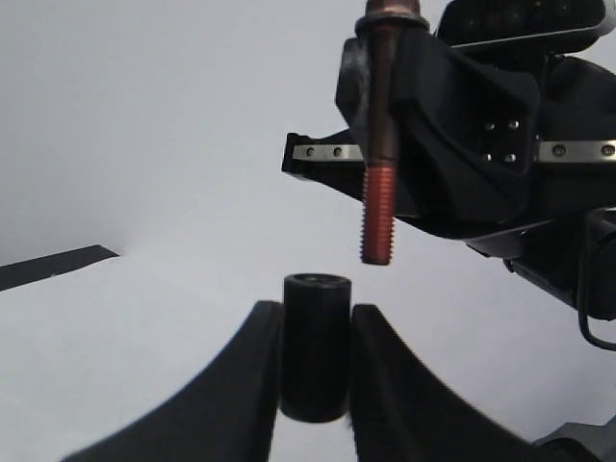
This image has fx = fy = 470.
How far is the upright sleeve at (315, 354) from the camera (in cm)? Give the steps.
Actual size ≈ 3.4 cm
Endpoints: (313, 423), (318, 274)
Size in pixels = √((318 - 313)² + (423 - 274)²) = 149 px
Depth = focal length · actual size / size in pixels = 470 · 3.4 / 149 = 10.7 cm
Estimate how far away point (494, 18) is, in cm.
22.6
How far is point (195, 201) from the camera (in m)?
0.795
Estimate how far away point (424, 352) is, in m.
0.721
